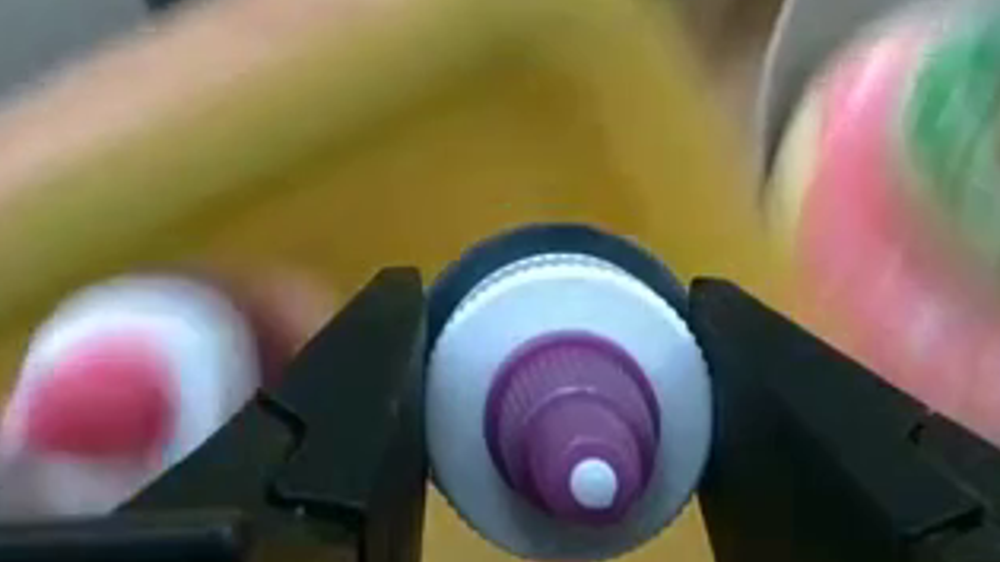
Tell me the distance from the camera to the purple cap at pixel <573, 417>. Answer in inches.
Answer: 3.2 inches
Give me the width of the purple cap at pixel <573, 417>, please. Answer in inches.
Answer: 0.6 inches
